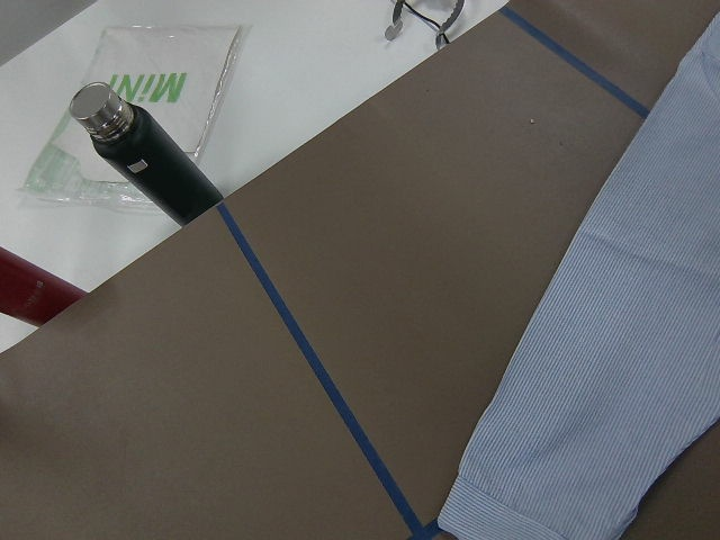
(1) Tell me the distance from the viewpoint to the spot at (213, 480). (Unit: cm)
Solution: 46.9 centimeters
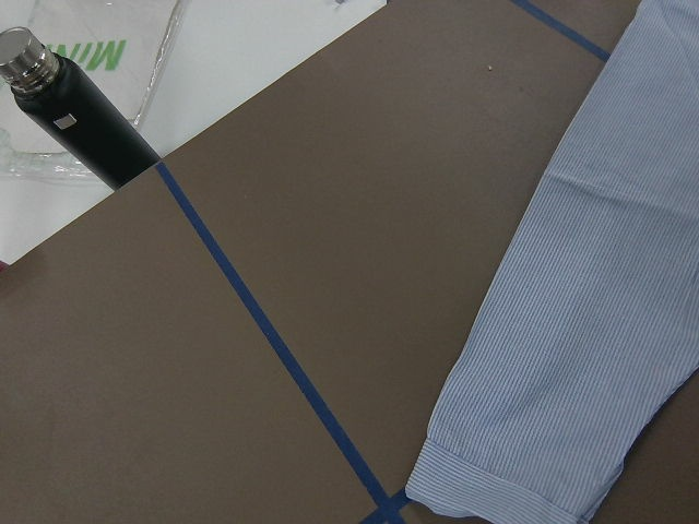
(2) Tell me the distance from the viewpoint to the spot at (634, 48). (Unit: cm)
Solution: 46.9 centimeters
